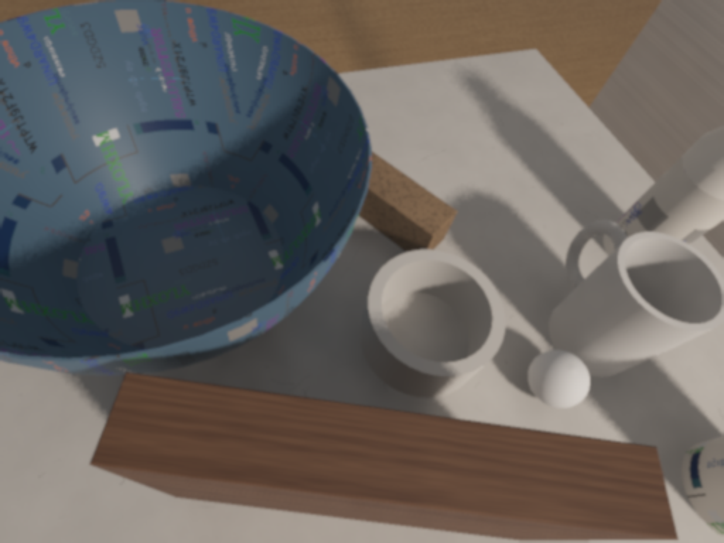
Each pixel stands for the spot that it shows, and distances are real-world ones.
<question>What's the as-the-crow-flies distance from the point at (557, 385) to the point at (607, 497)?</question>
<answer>13 centimetres</answer>
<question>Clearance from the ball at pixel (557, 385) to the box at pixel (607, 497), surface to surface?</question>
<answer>5 centimetres</answer>
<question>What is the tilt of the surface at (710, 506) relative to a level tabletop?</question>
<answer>88 deg</answer>
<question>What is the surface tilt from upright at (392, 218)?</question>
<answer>0 deg</answer>
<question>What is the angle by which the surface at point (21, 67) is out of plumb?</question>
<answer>13 deg</answer>
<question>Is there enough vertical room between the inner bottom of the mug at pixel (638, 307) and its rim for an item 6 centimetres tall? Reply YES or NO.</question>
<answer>YES</answer>
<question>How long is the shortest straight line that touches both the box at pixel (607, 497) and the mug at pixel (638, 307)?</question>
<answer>10 centimetres</answer>
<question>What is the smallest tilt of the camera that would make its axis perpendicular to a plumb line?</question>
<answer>58 deg</answer>
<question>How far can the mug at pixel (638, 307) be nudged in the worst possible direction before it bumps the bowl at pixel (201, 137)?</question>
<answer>17 centimetres</answer>
